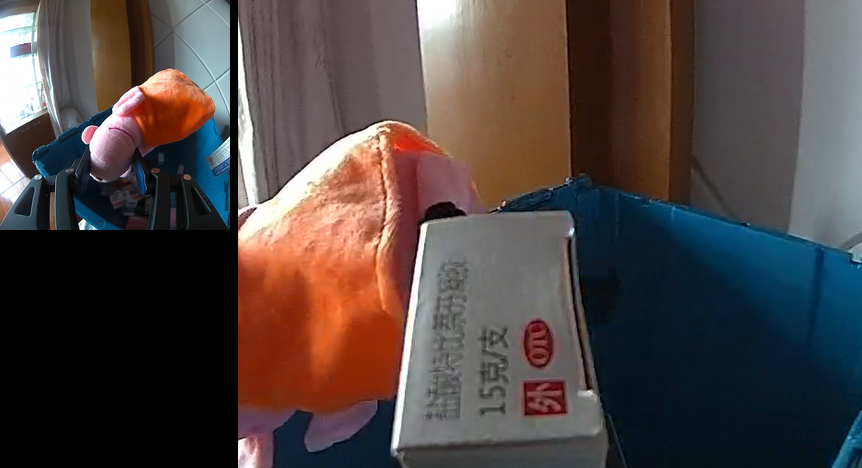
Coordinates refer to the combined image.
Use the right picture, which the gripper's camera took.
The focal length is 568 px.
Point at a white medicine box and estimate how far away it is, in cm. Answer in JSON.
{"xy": [502, 380], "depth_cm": 7.2}
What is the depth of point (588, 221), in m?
0.63
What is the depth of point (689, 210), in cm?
55.9
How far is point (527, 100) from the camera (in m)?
0.73
